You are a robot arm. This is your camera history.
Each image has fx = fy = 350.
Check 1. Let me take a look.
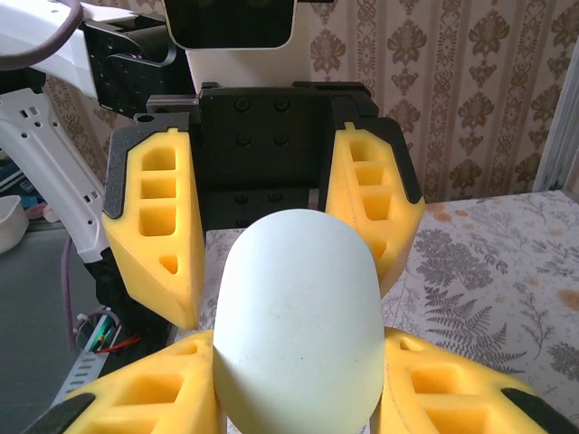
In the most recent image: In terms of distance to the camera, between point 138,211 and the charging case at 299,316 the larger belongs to point 138,211.
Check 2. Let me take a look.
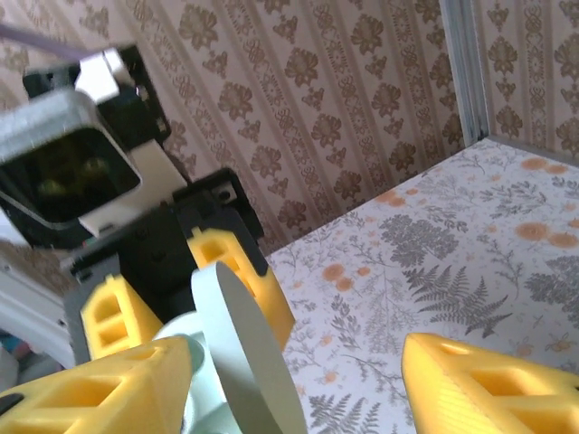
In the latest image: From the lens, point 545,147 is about 67 centimeters away.
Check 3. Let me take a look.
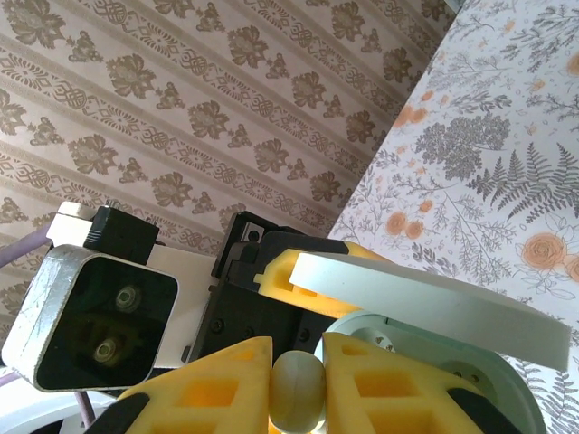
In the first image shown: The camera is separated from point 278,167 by 16 centimeters.
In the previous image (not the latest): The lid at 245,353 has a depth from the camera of 9 centimeters.
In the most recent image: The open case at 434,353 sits 9 centimeters from the camera.
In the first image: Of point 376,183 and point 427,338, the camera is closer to point 376,183.
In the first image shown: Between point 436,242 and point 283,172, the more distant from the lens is point 436,242.
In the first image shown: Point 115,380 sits 7 centimeters from the camera.
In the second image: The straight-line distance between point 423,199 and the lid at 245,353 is 64 centimeters.
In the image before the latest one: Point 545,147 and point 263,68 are 56 centimeters apart.
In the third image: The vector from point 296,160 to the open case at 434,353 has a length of 63 centimeters.
